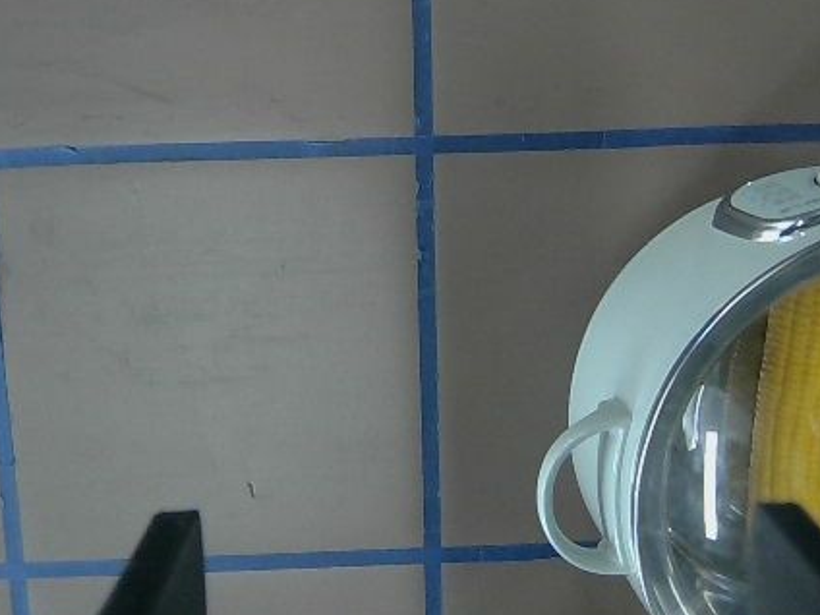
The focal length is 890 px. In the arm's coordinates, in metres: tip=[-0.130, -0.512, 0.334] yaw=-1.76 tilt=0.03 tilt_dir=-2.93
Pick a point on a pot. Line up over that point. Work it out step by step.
Pot: pixel (646, 322)
Spot straight below the gripper: (415, 230)
Offset right in the image ≈ 0.102 m
Offset up in the image ≈ -0.028 m
Image right, in the arm's axes = (cos(yaw), sin(yaw)) = (cos(-1.76), sin(-1.76)) = (-0.188, -0.982)
Image up, in the arm's axes = (-sin(yaw), cos(yaw)) = (0.982, -0.188)
Move = offset right * image right + offset up * image up = 0.102 * (-0.188, -0.982) + (-0.028) * (0.982, -0.188) = (-0.047, -0.095) m
Goal = tip + move = (-0.130, -0.512) + (-0.047, -0.095) = (-0.177, -0.607) m
Length of the move = sqrt((-0.047)^2 + (-0.095)^2) = 0.106 m
Lined up before moving (within 0.02 m)? 0.106 >= 0.02, so no
